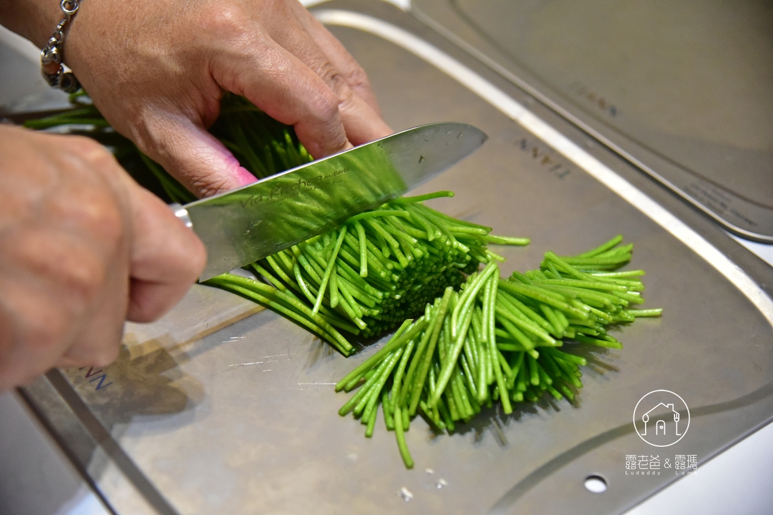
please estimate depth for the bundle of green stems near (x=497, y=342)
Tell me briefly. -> From the lens, the bundle of green stems near (x=497, y=342) is about 422 millimetres away.
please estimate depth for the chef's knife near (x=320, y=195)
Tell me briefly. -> From the lens, the chef's knife near (x=320, y=195) is about 448 millimetres away.
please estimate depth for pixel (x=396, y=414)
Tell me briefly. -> From the lens, pixel (x=396, y=414) is about 420 millimetres away.
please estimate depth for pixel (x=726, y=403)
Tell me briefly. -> From the lens, pixel (x=726, y=403) is about 445 millimetres away.
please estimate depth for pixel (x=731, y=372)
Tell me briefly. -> From the lens, pixel (x=731, y=372) is about 457 millimetres away.
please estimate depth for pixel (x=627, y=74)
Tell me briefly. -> From the lens, pixel (x=627, y=74) is about 573 millimetres away.
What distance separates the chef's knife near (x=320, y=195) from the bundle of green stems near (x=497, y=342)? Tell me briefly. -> The chef's knife near (x=320, y=195) and the bundle of green stems near (x=497, y=342) are 120 millimetres apart.
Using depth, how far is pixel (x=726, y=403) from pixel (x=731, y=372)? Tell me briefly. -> Measured in 3D, the distance from pixel (x=726, y=403) to pixel (x=731, y=372) is 20 millimetres.
